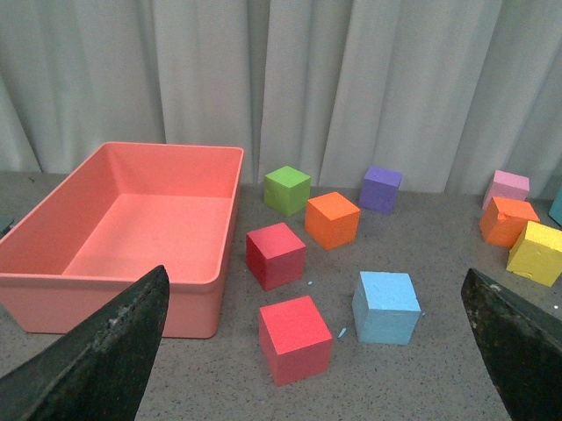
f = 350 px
Left/right offset of the blue block at (385, 304) with respect to the end effector? Tell me briefly.
Answer: Something like 10.6 centimetres right.
Left/right offset of the orange cube at (332, 217) with respect to the end effector? Tell me briefly.
Answer: Something like 7.0 centimetres right.
Give the distance from the end effector fingertips to the pink cube at (295, 337). Tell me briefly.
Answer: Around 27.0 centimetres, I'd say.
what is distance of the blue block at (385, 304) to the camera
Answer in a sentence.
Answer: The depth is 38.8 centimetres.
